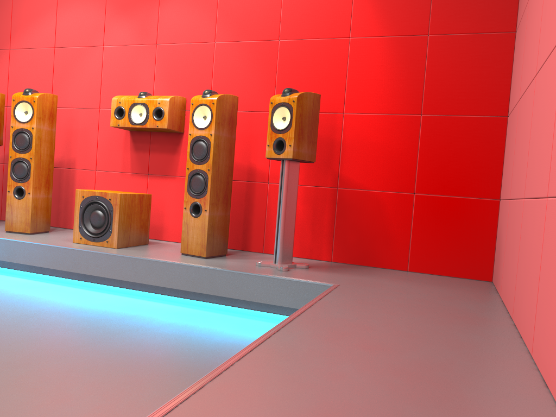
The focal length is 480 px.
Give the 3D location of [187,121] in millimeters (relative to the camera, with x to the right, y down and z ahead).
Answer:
(-679, -650, 3614)

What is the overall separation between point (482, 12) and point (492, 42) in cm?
19

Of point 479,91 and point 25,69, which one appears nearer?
point 479,91

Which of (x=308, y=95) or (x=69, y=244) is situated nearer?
(x=308, y=95)

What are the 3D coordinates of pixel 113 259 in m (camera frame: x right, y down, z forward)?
(-0.99, 0.31, 2.90)

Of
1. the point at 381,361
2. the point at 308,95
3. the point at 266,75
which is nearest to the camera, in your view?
the point at 381,361

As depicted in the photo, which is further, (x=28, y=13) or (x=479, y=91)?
(x=28, y=13)

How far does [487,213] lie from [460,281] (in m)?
0.45

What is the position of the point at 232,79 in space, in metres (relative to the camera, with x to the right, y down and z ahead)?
(-0.33, -0.94, 3.48)

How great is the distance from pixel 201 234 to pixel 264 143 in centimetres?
84

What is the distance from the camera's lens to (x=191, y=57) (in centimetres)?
360

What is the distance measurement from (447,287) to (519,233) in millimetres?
706

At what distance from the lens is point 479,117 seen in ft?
9.62

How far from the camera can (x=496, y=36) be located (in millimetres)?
2895

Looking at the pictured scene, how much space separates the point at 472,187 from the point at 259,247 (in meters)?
1.47

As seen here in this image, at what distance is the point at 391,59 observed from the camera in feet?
10.2

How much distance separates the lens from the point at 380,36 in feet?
10.3

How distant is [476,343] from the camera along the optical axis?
1606mm

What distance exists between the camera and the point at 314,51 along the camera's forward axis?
328 cm

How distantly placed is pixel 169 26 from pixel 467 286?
279cm

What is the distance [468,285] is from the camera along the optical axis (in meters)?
2.75

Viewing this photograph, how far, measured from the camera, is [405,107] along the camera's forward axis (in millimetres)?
3078

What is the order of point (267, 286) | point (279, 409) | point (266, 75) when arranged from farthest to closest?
point (266, 75) → point (267, 286) → point (279, 409)
